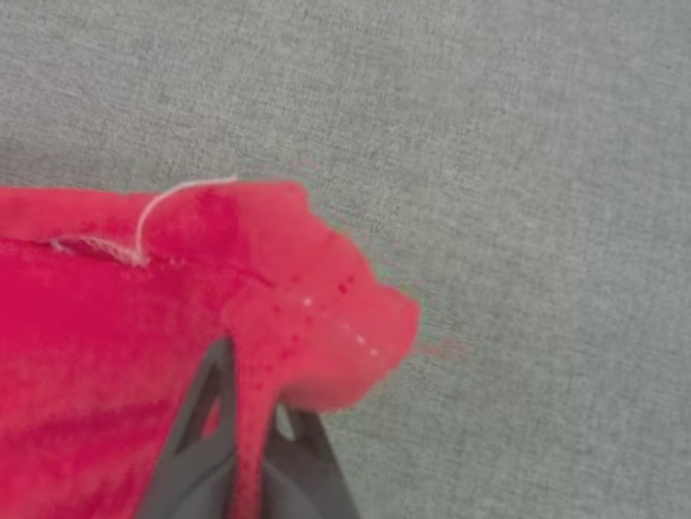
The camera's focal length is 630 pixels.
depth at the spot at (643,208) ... 21cm.
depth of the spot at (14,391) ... 15cm.
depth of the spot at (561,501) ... 19cm.
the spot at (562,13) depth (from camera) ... 23cm.
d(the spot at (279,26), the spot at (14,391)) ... 14cm.
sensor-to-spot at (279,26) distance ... 20cm.
